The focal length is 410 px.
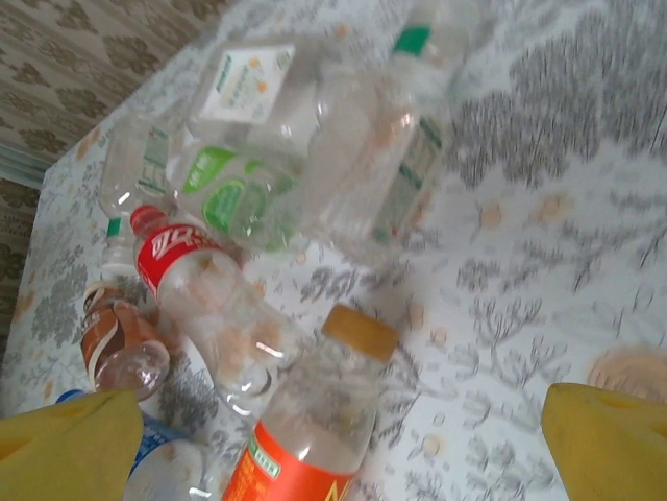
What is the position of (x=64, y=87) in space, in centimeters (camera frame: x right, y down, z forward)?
(-40.7, -24.3, 60.1)

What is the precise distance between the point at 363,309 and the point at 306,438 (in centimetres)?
8.7

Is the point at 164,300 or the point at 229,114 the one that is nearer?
the point at 164,300

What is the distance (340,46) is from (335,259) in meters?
0.182

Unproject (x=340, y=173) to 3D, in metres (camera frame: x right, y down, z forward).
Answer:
(0.002, -0.043, 0.229)

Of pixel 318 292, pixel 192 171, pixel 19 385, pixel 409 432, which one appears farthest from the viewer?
pixel 19 385

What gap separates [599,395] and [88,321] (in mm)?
376

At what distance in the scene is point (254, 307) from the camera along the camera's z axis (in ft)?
0.849

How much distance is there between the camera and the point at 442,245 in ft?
0.763

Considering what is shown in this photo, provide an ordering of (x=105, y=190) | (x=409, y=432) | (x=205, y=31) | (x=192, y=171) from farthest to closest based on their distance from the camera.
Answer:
(x=205, y=31)
(x=105, y=190)
(x=192, y=171)
(x=409, y=432)

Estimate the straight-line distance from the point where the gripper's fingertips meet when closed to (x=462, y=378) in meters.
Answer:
0.133

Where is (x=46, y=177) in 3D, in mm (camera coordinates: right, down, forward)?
(-512, -127, 709)

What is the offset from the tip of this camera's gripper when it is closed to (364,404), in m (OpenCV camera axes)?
(0.014, 0.046, 0.123)

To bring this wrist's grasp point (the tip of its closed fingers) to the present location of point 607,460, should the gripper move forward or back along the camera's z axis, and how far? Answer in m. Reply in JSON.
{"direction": "back", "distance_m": 0.020}

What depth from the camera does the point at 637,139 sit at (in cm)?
18.8

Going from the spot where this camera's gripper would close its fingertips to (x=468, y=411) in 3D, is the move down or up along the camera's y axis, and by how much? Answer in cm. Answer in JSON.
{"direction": "down", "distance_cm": 4.4}

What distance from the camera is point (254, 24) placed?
422 mm

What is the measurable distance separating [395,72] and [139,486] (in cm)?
29.3

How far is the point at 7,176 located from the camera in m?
0.723

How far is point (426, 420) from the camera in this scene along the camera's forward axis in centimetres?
21.2

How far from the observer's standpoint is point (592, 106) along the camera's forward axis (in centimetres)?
20.4

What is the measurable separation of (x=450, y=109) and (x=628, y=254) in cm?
13.1

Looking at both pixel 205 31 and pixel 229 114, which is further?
pixel 205 31

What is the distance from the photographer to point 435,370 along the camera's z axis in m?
0.216

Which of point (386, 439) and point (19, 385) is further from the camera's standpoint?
point (19, 385)

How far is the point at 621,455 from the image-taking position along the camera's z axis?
0.228 ft

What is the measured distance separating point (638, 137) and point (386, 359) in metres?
0.161
